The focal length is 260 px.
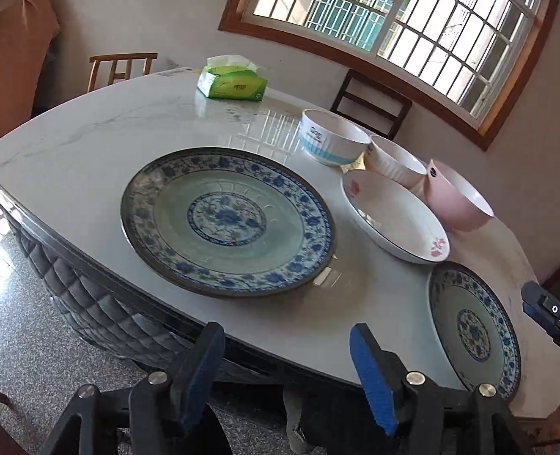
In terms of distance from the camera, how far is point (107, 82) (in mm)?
1151

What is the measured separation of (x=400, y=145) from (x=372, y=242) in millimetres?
1125

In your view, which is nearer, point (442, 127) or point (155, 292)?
point (155, 292)

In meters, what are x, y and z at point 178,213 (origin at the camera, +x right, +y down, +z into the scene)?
(-0.089, -0.014, 0.216)

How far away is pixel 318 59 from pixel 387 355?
1.30 m

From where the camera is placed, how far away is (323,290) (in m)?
0.22

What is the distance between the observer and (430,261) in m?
0.26

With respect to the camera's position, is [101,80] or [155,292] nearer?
[155,292]

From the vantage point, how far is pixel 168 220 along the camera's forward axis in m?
0.21

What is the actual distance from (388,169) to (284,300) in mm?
285

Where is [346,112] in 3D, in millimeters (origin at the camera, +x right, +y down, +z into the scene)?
(318, -573, 1164)

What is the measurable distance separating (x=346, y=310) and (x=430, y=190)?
290 mm

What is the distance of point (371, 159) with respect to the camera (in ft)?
1.28

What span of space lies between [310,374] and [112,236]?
19.4 cm

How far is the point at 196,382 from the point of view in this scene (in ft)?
0.23

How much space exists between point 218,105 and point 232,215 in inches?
13.30

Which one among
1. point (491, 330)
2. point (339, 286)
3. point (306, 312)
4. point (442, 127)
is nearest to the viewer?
point (306, 312)

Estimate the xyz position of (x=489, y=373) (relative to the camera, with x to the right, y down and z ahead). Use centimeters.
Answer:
(24.6, 16.1, 19.2)

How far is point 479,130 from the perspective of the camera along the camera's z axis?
1023 mm

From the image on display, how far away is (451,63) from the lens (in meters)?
1.00

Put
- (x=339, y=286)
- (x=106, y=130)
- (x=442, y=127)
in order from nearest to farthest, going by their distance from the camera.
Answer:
1. (x=339, y=286)
2. (x=106, y=130)
3. (x=442, y=127)

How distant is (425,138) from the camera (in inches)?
44.48

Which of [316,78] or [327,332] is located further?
[316,78]
